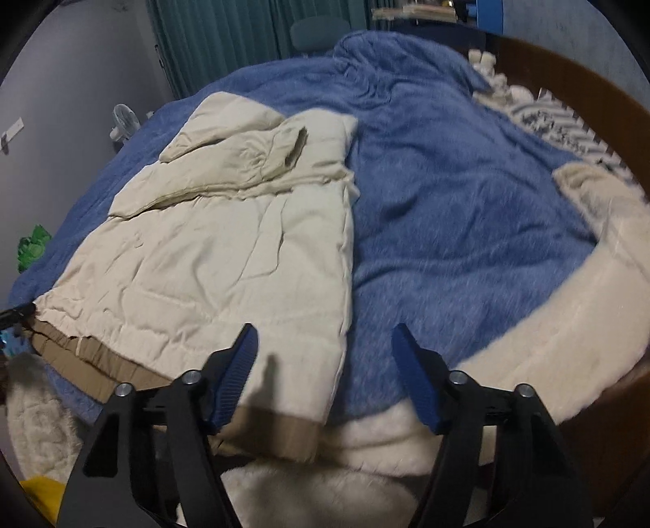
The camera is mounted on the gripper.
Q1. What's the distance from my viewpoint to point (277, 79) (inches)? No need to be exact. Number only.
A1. 30

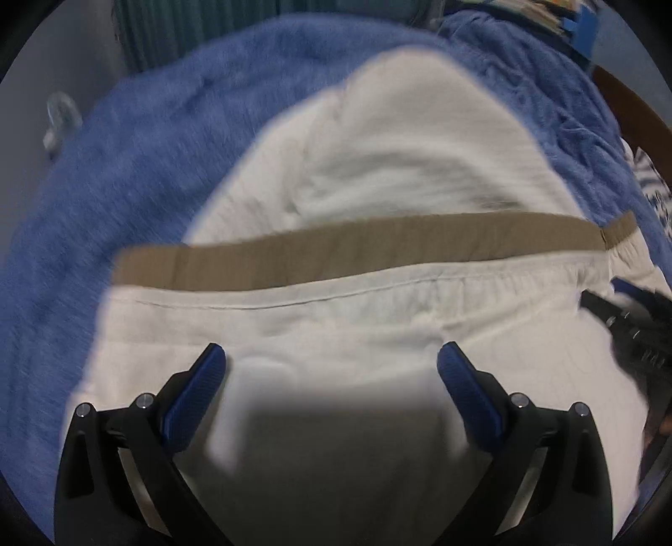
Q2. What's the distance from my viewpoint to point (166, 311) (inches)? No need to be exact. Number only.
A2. 5

